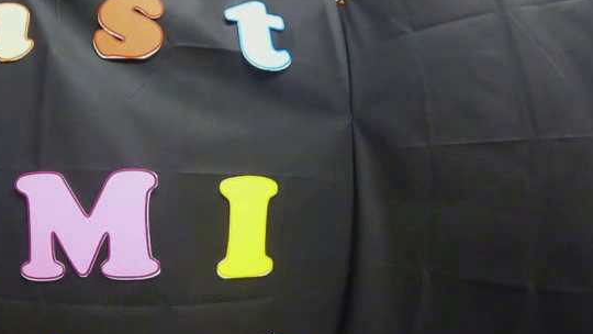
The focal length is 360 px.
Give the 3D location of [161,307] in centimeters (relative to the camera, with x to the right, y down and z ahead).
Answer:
(-32.5, 41.4, 79.7)

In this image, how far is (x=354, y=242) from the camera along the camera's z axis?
3.616 ft

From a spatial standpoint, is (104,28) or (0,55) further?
(104,28)

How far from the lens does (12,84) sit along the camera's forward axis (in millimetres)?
702

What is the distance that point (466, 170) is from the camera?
0.89 m

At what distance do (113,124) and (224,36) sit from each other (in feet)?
1.58

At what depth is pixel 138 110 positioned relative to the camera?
0.86 m

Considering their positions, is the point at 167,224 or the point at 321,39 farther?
the point at 321,39

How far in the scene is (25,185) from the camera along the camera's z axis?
680 mm

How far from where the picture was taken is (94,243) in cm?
74.2

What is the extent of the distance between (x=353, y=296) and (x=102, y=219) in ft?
2.60

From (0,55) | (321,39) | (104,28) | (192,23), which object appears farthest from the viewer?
(321,39)

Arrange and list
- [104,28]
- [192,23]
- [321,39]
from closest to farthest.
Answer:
1. [104,28]
2. [192,23]
3. [321,39]

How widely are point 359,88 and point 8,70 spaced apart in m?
1.11

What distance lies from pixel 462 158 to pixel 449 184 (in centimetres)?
8.5

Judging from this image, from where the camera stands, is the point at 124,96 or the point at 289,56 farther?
the point at 289,56

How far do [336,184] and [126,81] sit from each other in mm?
704

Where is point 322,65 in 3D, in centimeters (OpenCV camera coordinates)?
(10.9, -38.9, 118.3)

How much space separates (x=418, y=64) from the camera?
3.446 feet

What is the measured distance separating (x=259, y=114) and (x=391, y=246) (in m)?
0.59

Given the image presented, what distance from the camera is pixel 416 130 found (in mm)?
1029

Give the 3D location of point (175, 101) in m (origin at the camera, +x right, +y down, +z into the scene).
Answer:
(-0.323, -0.208, 0.913)

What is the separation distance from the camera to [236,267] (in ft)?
2.97
